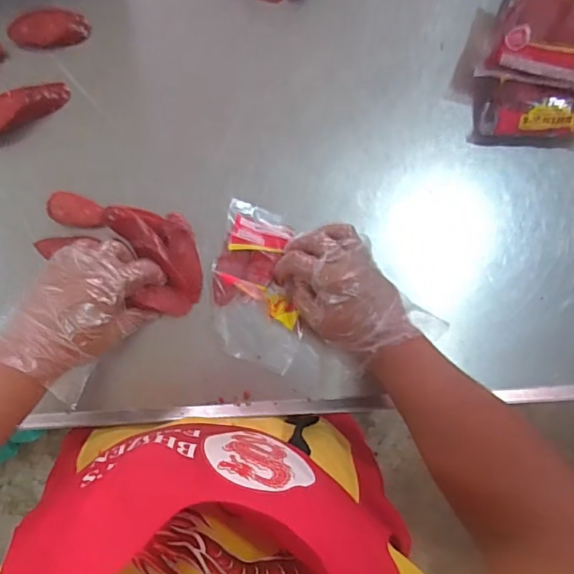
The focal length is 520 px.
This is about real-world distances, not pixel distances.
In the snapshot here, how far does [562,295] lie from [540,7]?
310 millimetres

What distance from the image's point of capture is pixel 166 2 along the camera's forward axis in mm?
679

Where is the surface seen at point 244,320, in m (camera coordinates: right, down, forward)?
(-0.053, 0.043, 0.619)

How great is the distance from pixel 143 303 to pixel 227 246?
0.121m

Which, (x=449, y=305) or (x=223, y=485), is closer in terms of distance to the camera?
(x=223, y=485)

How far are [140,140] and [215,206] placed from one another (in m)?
0.130

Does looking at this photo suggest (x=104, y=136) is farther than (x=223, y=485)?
Yes

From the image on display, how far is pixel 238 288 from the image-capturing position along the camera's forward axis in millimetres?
599

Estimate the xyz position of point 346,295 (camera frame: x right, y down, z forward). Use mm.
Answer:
(62, 13, 575)

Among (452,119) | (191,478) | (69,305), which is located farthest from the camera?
(452,119)

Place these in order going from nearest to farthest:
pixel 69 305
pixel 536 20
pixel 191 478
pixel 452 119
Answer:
pixel 191 478 < pixel 69 305 < pixel 536 20 < pixel 452 119

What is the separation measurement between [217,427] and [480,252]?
39.8 cm

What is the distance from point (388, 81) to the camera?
662mm

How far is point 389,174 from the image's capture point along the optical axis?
657mm

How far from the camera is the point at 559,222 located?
664 millimetres

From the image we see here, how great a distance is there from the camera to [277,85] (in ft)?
2.175

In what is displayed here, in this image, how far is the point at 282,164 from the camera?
64.4cm

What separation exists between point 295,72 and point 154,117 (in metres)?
0.179

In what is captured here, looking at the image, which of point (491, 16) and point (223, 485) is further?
point (491, 16)

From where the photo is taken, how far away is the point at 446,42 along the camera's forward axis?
0.681 meters

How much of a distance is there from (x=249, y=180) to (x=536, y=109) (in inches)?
12.81

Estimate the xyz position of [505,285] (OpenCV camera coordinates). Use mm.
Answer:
(258, 4, 661)

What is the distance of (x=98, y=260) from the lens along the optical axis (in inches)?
21.71
